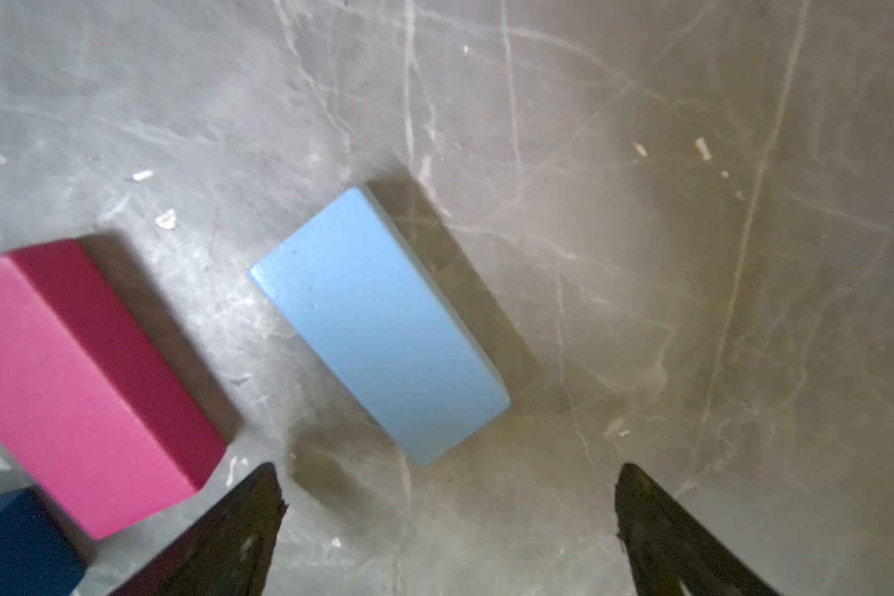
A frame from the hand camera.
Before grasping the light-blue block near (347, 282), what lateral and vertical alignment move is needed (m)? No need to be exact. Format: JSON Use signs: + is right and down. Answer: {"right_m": -0.02, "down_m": -0.05}
